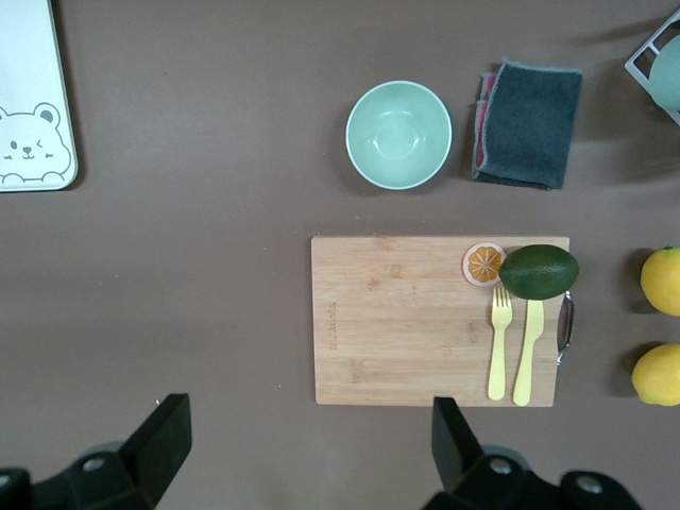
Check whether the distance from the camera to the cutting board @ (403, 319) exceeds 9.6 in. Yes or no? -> yes
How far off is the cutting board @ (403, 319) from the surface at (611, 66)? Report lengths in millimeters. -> I'd say 400 mm.
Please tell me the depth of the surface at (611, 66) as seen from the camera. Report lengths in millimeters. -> Roughly 490 mm from the viewpoint.
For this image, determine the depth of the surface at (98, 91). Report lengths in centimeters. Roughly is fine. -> Roughly 53 cm from the viewpoint.
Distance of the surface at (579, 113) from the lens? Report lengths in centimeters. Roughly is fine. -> The depth is 50 cm.
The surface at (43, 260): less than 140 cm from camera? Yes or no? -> yes
